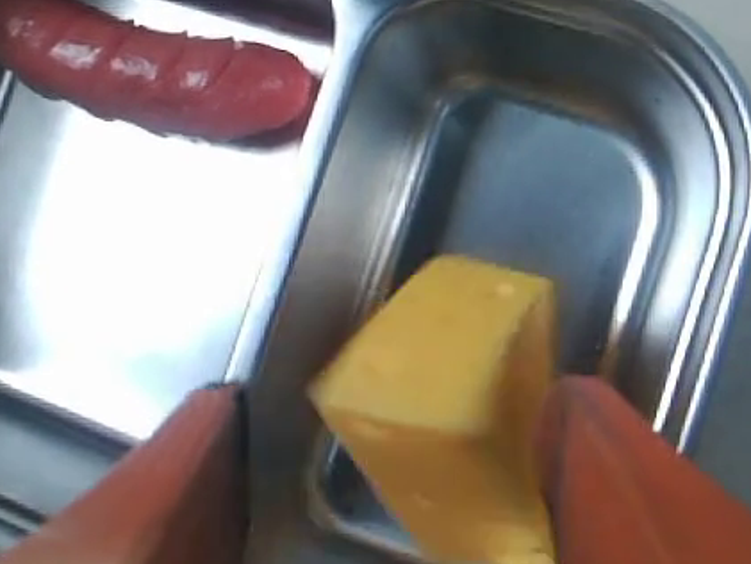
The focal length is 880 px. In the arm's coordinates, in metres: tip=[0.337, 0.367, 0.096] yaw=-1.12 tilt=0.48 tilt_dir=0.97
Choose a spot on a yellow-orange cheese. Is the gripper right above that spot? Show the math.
Yellow-orange cheese: at (432, 397)
Spot straight below the gripper: (448, 404)
Error right in the picture ~ -0.004 m
Error up in the picture ~ 0.000 m
Picture right, in the arm's axes = (cos(yaw), sin(yaw)) = (cos(-1.12), sin(-1.12)) = (0.436, -0.900)
Picture up, in the arm's axes = (-sin(yaw), cos(yaw)) = (0.900, 0.436)
Move = error right * picture right + error up * picture up = -0.004 * (0.436, -0.900) + 0.000 * (0.900, 0.436) = (-0.002, 0.004) m
Goal = tip + move = (0.337, 0.367) + (-0.002, 0.004) = (0.335, 0.371) m
Length of the move = sqrt((-0.002)**2 + 0.004**2) = 0.004 m
Lined up (within 0.02 m)? 0.004 < 0.02, so yes
